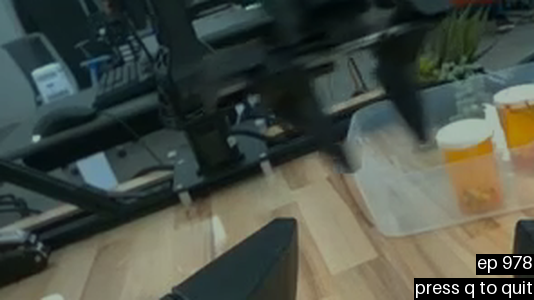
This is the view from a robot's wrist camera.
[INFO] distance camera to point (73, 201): 779 mm
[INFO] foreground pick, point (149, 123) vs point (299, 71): Point (299, 71)
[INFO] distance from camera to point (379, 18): 374 mm
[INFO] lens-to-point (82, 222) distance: 777 mm
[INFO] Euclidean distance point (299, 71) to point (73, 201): 495 mm
